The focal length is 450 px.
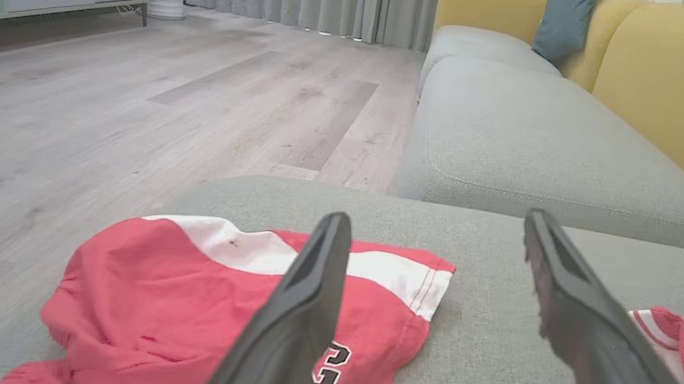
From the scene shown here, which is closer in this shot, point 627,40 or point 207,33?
point 627,40

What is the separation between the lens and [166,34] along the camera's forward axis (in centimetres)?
282.2

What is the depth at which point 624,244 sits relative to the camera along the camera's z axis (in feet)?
1.44

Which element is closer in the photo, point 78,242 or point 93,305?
point 93,305

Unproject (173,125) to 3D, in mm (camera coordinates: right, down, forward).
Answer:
(-538, -220, 1586)

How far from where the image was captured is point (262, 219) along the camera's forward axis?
43.6 centimetres

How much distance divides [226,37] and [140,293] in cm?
295.3

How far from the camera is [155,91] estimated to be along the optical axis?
6.112 ft

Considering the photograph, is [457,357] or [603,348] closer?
[603,348]

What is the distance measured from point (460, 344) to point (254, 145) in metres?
1.28

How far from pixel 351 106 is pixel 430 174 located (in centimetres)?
136.9

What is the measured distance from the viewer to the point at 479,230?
440 millimetres

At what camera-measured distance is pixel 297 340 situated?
0.250ft

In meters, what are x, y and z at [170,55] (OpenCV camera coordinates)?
(-0.836, -0.687, 2.411)

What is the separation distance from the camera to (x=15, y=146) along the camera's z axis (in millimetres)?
1338

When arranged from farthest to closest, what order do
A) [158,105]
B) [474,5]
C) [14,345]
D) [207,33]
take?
[207,33]
[474,5]
[158,105]
[14,345]

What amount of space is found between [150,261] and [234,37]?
2972mm

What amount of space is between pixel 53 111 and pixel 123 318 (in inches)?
61.30

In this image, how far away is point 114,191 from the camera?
46.56 inches

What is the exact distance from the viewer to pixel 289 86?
2161 mm

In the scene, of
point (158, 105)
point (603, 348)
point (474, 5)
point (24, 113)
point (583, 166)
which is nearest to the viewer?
point (603, 348)

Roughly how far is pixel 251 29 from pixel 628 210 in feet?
10.52

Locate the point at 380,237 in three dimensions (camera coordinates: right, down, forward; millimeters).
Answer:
(36, 41, 412)
